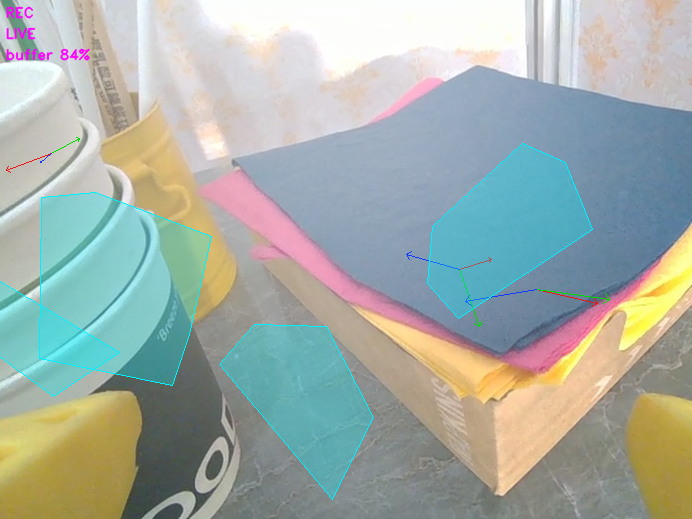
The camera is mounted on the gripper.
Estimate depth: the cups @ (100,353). Roughly 125 millimeters
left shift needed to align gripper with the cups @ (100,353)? Yep
